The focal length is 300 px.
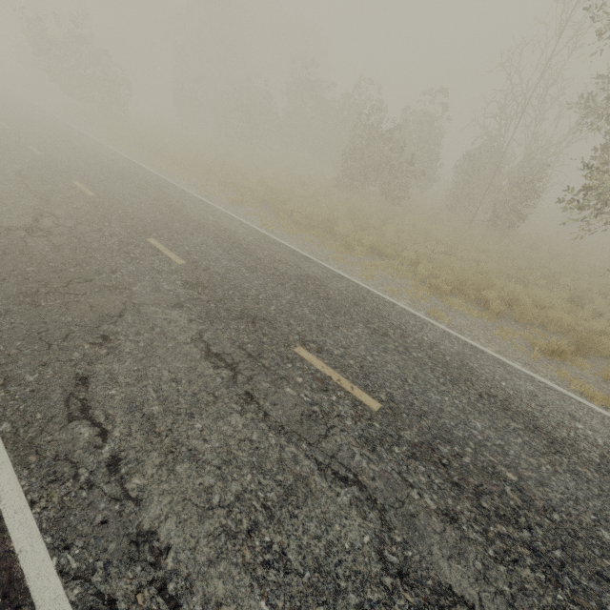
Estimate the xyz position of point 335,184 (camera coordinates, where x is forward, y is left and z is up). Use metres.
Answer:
(19.89, -1.96, 7.86)

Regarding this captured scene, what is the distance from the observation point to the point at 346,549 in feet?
9.52

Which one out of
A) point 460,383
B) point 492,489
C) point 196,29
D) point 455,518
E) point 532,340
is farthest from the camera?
point 196,29

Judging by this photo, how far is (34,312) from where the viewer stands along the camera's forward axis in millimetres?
4711

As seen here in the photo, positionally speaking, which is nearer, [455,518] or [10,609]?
[10,609]

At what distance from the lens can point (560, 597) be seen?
2920 millimetres

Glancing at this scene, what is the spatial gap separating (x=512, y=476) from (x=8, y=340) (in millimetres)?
6983

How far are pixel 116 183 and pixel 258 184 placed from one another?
644 cm

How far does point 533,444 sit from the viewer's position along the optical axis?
4504 millimetres

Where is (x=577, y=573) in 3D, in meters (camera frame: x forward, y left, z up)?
(3.12, -2.79, -2.75)

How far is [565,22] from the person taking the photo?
1339cm

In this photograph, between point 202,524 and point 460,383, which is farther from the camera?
point 460,383

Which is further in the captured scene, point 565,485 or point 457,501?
point 565,485

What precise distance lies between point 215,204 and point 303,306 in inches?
297

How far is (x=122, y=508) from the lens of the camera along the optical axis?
9.35ft

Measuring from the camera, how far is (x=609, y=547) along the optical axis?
3.42 metres

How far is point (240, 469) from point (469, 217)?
23.6 m

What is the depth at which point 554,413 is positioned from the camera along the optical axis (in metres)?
5.29

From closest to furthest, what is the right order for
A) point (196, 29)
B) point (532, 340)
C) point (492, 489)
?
point (492, 489), point (532, 340), point (196, 29)

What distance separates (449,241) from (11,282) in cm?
1469
